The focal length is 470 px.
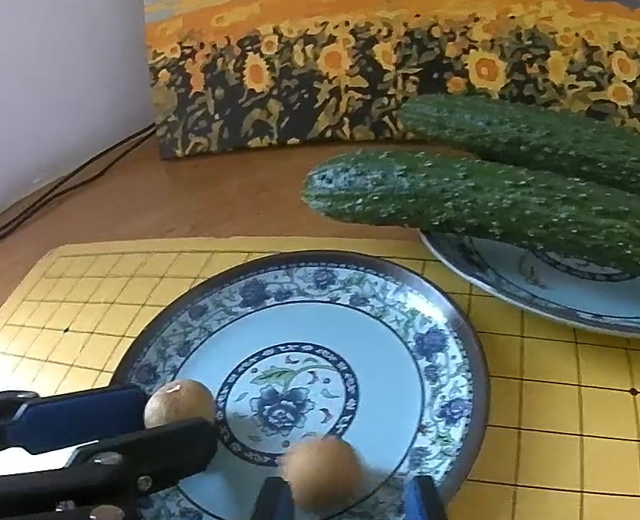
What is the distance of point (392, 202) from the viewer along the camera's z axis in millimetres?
196

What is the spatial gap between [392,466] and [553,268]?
4.79 inches

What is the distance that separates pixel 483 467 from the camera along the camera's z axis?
13.9cm

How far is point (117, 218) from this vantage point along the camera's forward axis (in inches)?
13.59

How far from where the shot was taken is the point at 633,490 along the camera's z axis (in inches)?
4.67

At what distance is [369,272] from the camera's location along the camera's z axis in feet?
0.683

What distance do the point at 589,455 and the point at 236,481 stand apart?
125 millimetres

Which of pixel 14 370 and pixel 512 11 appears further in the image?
pixel 512 11

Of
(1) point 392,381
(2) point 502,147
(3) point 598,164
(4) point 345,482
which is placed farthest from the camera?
(2) point 502,147

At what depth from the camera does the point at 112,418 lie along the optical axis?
5.75 inches

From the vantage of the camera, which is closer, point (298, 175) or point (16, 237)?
point (298, 175)

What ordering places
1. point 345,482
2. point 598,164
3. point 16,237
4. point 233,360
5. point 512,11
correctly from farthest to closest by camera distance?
1. point 16,237
2. point 512,11
3. point 598,164
4. point 233,360
5. point 345,482

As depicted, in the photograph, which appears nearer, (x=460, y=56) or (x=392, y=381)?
(x=392, y=381)

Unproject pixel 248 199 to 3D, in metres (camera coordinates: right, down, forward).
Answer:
(-0.049, -0.042, 0.321)

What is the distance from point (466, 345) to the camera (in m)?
0.165

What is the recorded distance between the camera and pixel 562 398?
0.506 ft

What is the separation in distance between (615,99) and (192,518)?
0.363 m

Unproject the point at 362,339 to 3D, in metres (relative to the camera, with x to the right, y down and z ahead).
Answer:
(0.017, 0.032, 0.188)

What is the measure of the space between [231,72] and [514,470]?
0.349 meters

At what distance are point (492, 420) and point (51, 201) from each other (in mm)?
449

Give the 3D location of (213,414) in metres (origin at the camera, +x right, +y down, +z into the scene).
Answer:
(-0.039, 0.054, 0.160)

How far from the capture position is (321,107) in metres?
0.354

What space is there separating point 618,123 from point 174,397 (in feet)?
1.106
